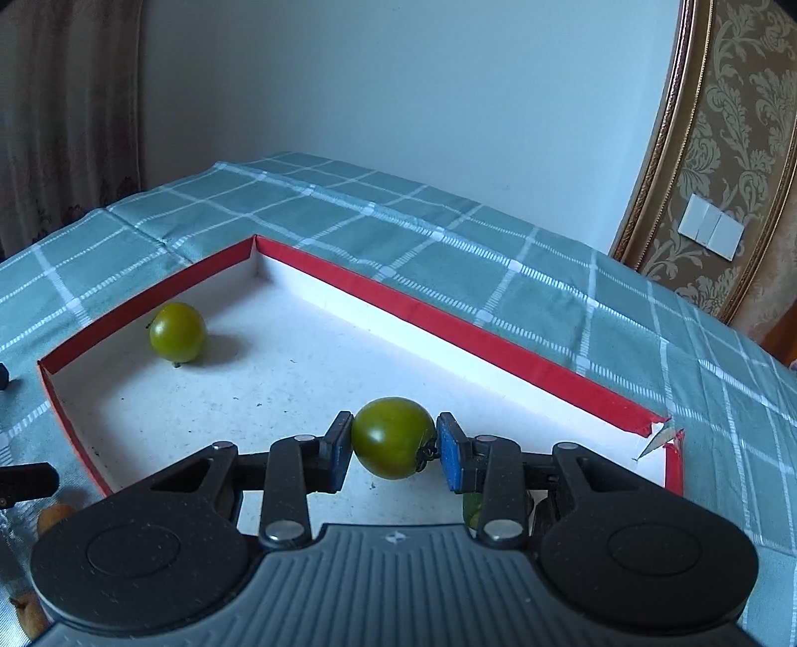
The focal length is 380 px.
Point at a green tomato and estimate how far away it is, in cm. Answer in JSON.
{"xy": [393, 438], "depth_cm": 12.3}
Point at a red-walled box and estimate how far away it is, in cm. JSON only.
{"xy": [503, 348], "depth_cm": 21.1}
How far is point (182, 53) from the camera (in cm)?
63.0
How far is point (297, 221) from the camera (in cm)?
37.4
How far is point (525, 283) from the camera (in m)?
0.349
